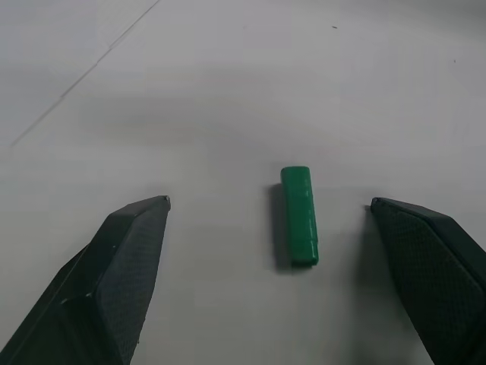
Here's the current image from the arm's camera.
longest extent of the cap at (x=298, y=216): 3.2 centimeters.
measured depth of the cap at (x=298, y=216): 9.2 centimeters.
